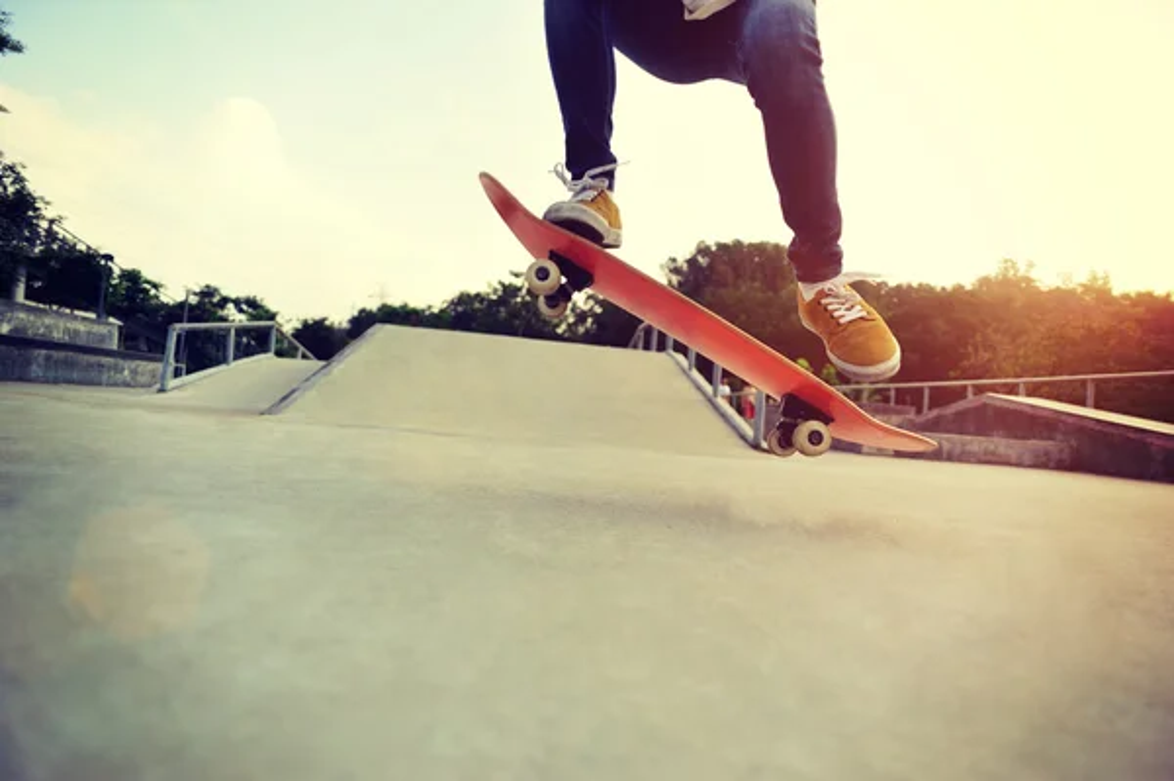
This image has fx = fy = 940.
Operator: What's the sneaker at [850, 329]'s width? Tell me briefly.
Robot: 0.09m or so.
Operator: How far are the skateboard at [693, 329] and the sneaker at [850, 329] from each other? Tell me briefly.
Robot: approx 0.24m
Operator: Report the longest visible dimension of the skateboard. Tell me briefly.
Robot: Probably 0.78m.
